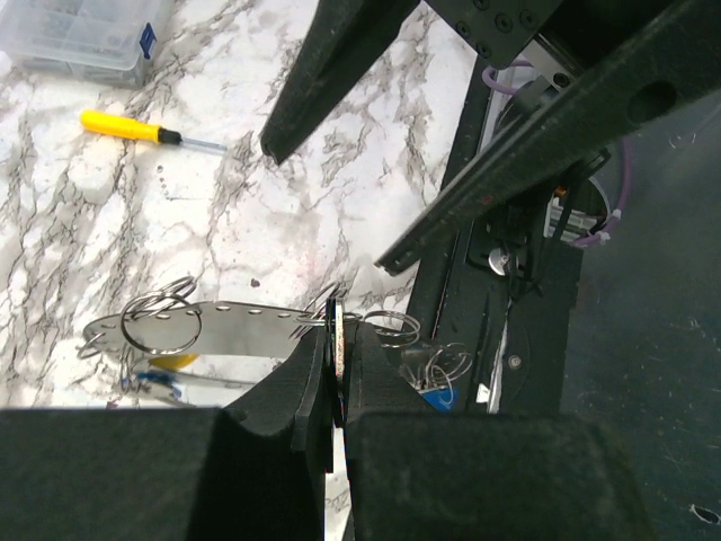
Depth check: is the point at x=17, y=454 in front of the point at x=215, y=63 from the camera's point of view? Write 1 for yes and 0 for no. 1
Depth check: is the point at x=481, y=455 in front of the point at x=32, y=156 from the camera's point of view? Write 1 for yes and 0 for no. 1
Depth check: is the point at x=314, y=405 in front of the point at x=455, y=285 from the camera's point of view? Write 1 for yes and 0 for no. 1
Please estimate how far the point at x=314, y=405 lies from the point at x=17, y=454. ~5.3cm
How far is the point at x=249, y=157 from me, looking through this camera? ~45.1cm
